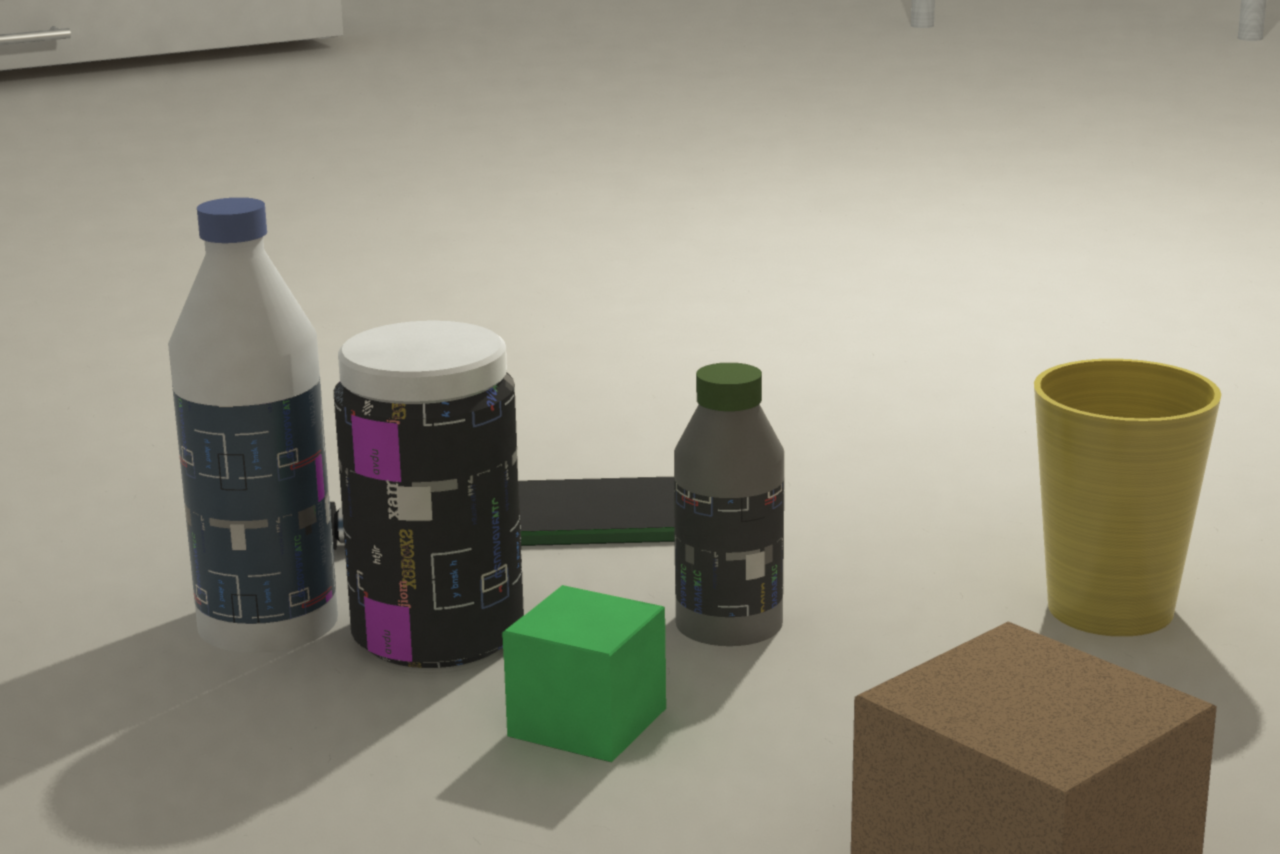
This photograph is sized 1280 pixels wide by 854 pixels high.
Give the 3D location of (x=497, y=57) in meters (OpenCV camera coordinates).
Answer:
(-0.161, -0.419, 2.321)

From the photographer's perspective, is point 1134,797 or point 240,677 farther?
point 240,677

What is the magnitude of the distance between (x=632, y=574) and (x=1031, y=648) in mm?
302

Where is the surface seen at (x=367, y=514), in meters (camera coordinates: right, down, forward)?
(-0.121, 0.039, 0.912)

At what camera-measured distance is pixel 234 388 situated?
90.7 centimetres

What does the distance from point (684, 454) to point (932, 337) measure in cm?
47.5

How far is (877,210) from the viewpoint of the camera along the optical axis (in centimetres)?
167.5

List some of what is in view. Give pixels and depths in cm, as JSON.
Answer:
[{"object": "cube", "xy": [585, 672], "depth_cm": 84.5}, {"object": "bottle", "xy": [729, 513], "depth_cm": 92.9}]

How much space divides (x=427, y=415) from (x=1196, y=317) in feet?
2.296

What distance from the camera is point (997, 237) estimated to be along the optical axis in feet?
5.229

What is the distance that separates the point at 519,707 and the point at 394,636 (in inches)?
3.48

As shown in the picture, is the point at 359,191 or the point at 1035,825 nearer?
the point at 1035,825

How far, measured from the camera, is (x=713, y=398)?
92.2cm

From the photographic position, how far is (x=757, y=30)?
2.456 metres

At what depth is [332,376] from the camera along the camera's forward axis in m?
1.314

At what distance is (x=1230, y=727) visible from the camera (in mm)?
875

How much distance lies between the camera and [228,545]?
3.070 ft
